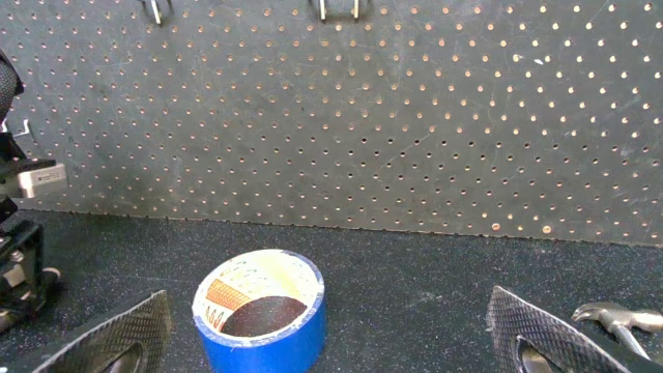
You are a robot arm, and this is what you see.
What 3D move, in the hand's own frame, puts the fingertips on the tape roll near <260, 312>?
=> 6.0 cm to the left, then 15.0 cm down, then 12.6 cm forward
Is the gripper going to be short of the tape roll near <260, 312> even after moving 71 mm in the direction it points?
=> yes
